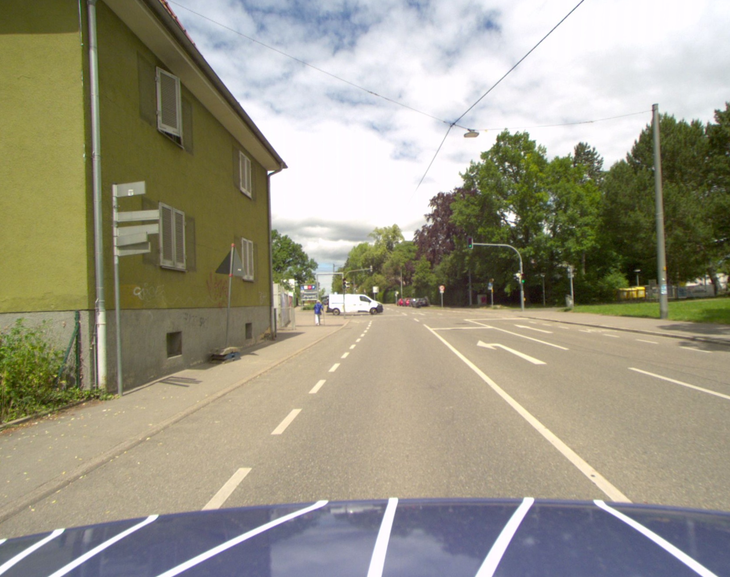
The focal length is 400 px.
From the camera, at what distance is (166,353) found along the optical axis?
8.52 metres

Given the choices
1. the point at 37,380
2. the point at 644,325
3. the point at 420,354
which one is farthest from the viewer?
the point at 644,325

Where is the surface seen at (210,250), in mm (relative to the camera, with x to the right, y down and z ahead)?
(-3914, -958, 10679)

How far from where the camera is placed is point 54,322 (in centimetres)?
640

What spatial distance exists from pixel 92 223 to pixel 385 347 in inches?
357

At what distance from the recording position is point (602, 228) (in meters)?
34.9

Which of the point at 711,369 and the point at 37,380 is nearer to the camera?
the point at 37,380

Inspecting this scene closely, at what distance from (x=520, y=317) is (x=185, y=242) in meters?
23.1

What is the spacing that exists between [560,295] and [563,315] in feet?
56.6

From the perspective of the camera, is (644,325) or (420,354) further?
(644,325)

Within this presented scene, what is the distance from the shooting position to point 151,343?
8.04 m

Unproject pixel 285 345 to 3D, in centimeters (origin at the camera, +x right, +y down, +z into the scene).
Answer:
(-283, 210, 1488)

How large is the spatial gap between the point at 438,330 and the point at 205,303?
11266mm

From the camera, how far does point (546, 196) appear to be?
37.6 m

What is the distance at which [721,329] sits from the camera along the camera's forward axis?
44.9ft

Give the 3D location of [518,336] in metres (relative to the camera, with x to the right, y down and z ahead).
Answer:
(6.07, 1.87, 15.24)

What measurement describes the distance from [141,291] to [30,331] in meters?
1.72

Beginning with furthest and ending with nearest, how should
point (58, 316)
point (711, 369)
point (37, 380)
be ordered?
point (711, 369), point (58, 316), point (37, 380)

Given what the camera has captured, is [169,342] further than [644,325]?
No

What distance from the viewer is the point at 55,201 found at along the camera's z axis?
6.44m

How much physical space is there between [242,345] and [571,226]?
112 ft

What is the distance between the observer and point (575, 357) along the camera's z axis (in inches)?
387

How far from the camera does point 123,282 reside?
7341 millimetres
